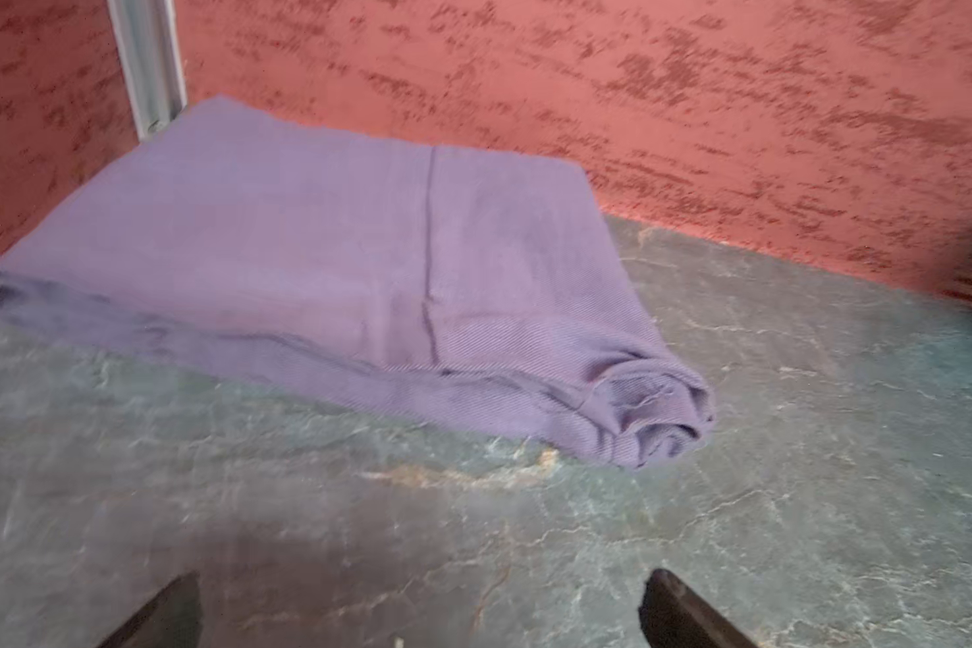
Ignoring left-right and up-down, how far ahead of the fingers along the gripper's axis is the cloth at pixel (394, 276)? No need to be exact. 20 cm
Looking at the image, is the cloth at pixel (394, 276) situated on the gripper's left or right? left
